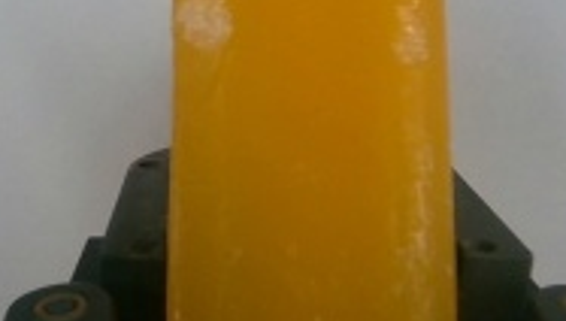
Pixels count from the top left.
What depth would a depth sensor at the camera report for the orange bar at x=307, y=134?
=> approx. 7.2 centimetres
If I'm looking through this camera, how far away is pixel x=249, y=143?
=> approx. 7.2 centimetres
Please compare pixel x=497, y=183 and pixel x=116, y=313 and say which is nearer to the camera.
=> pixel x=116, y=313
Please tell me the depth of pixel x=510, y=213 as seen from the camera.
=> approx. 17.3 centimetres
Checking: how far is pixel x=540, y=204 from my camera right now?
=> approx. 17.4 centimetres
What is the distance between the camera and pixel x=180, y=180?
=> approx. 7.4 centimetres
How far from the camera would you say pixel x=292, y=155 is?
=> approx. 7.2 centimetres
In the actual world, pixel x=249, y=143 is how far from the orange bar at x=307, y=134?
=> approx. 0.6 centimetres
